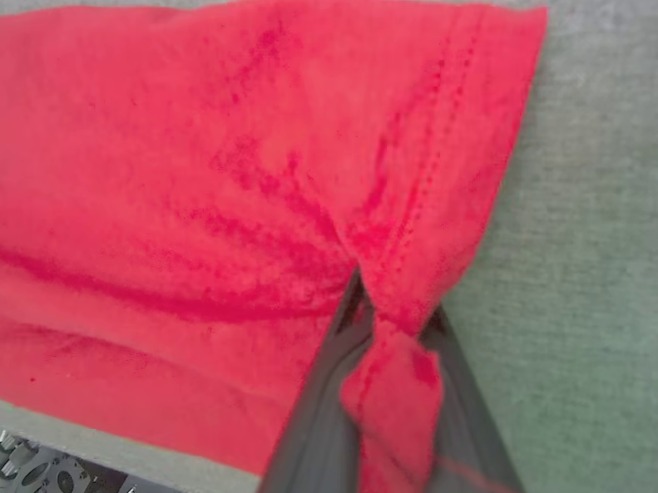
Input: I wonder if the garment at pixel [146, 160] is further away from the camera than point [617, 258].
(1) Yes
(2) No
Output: 1
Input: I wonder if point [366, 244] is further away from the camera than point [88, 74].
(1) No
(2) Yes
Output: 1
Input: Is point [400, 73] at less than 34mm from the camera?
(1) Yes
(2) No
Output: 2
